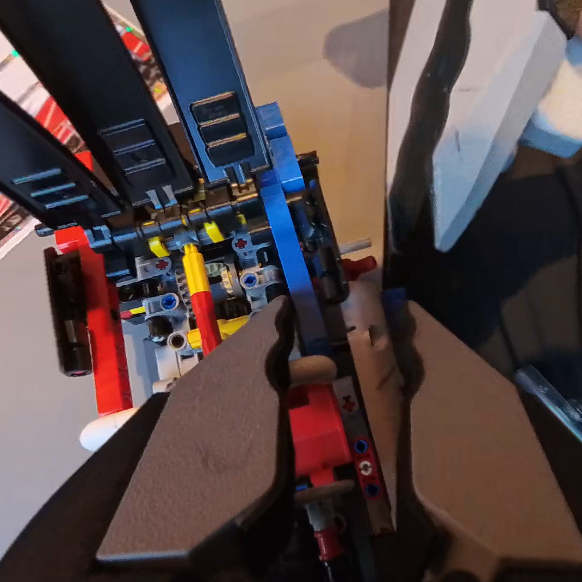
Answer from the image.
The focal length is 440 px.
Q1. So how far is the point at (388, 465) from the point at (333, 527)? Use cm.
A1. 2.7 cm

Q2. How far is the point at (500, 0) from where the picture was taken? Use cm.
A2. 13.1 cm

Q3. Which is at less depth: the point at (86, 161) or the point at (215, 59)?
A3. The point at (215, 59)

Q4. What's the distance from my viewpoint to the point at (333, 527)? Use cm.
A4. 13.2 cm

